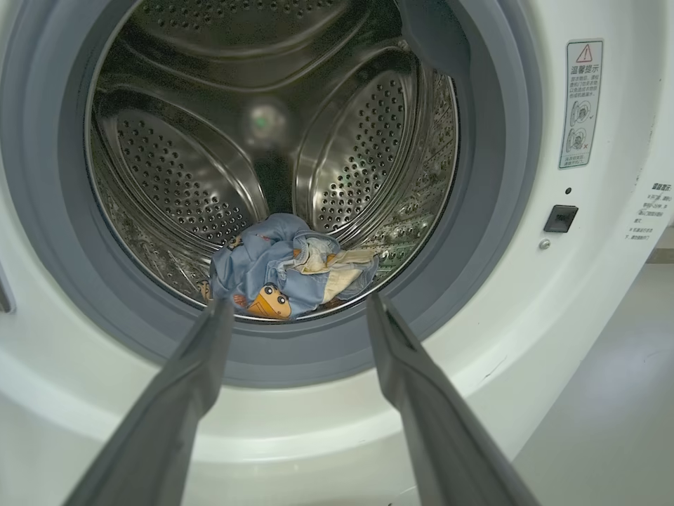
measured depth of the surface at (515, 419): 15 in
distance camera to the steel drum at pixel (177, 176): 18 in
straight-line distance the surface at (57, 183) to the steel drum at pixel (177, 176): 12 in
